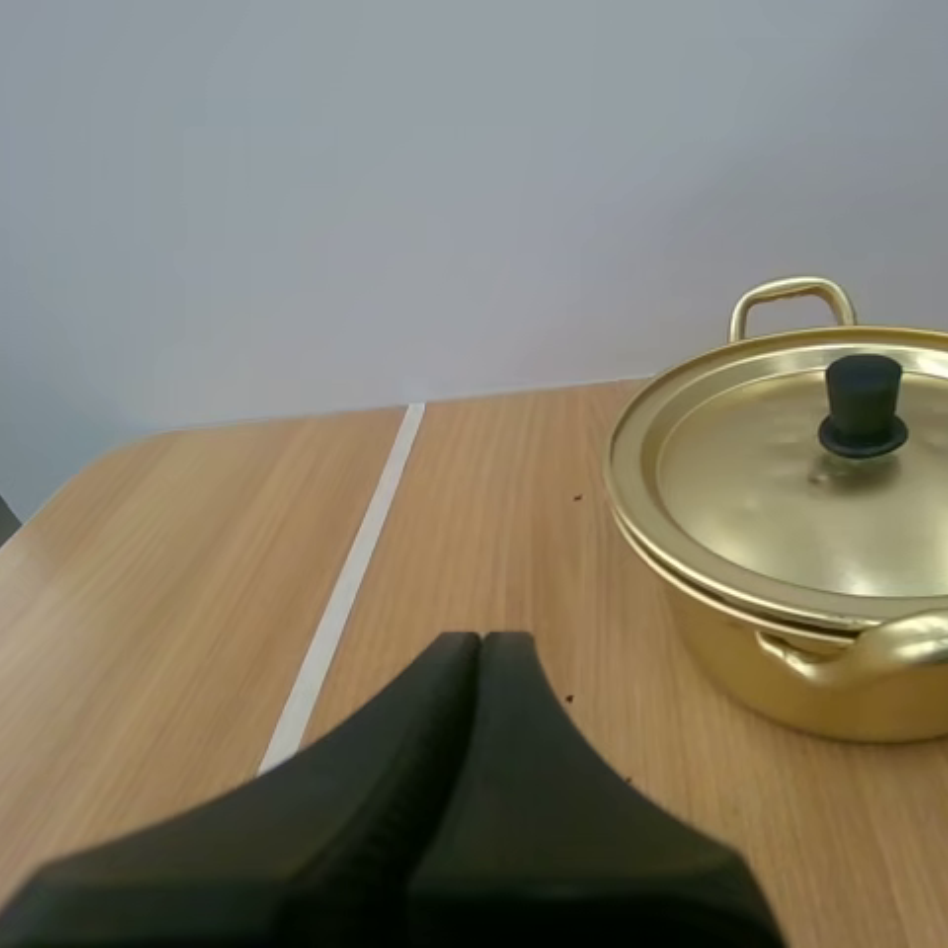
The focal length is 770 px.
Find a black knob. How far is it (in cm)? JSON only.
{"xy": [862, 425], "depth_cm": 24.2}
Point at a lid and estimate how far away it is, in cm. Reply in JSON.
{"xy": [850, 478], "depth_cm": 23.9}
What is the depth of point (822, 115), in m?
0.378
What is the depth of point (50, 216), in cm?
42.7
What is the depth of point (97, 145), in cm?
40.2
